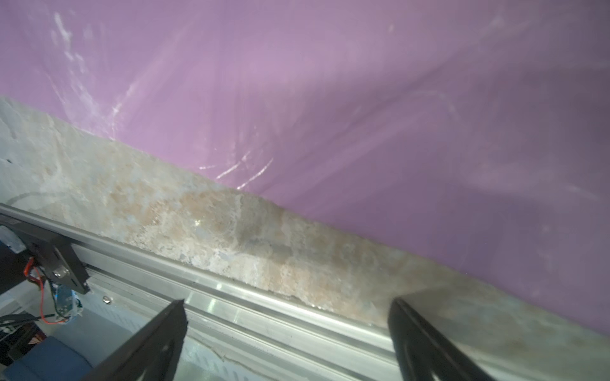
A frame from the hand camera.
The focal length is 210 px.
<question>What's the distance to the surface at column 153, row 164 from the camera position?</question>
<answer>113 mm</answer>
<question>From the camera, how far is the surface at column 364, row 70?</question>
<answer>61 mm</answer>
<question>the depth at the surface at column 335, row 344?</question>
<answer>122 mm</answer>
